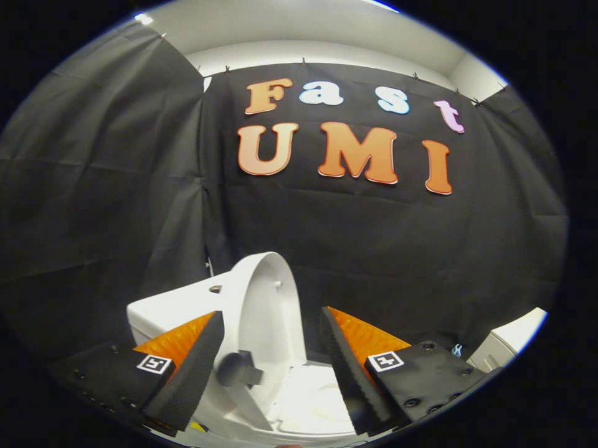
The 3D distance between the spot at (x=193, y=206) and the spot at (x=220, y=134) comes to 567 mm.
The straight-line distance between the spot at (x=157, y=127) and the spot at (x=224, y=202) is 650 mm.
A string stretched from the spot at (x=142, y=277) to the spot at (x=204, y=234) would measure 448 mm.
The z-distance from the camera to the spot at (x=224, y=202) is 1134 mm.
